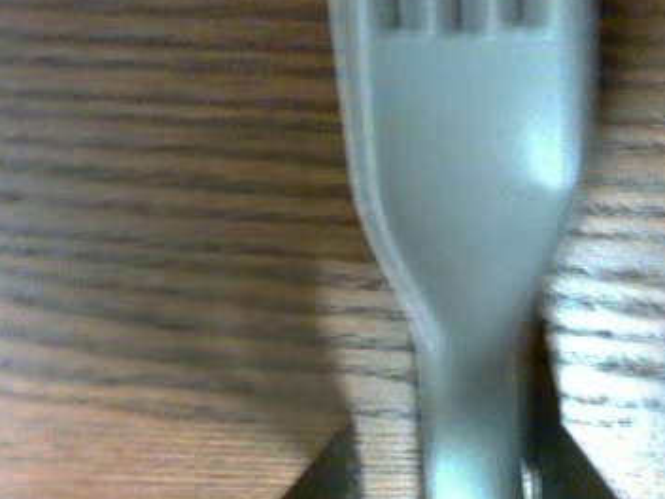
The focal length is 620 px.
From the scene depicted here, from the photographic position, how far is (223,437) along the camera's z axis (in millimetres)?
97

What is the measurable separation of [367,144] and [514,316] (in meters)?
0.029

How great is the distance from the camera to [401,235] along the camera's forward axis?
7.2cm

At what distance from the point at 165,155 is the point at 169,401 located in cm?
3.8

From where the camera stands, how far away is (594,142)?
0.222 ft

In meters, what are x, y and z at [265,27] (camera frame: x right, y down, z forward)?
(-0.007, -0.024, 0.067)

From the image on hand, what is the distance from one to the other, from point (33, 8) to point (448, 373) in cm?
6.4

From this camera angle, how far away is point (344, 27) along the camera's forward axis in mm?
64

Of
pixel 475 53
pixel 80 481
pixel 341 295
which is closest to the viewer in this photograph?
pixel 475 53

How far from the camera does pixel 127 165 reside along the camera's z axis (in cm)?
7.7

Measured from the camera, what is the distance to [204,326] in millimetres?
88

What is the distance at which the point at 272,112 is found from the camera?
7.2 centimetres

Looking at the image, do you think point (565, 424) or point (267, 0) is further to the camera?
point (565, 424)

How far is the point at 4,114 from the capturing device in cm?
7.6

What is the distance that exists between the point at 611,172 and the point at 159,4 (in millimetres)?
54

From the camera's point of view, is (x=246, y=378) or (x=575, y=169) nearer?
(x=575, y=169)

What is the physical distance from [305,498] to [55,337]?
43 millimetres

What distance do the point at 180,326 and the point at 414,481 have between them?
4.4 cm

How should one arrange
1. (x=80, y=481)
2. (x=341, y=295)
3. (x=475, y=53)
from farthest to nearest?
(x=80, y=481) → (x=341, y=295) → (x=475, y=53)

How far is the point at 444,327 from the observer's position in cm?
7.7

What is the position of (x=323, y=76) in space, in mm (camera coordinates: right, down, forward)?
(-1, -19, 69)

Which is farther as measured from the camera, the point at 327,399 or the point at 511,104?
the point at 327,399

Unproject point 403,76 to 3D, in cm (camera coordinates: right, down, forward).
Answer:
(0.7, -1.8, 6.3)
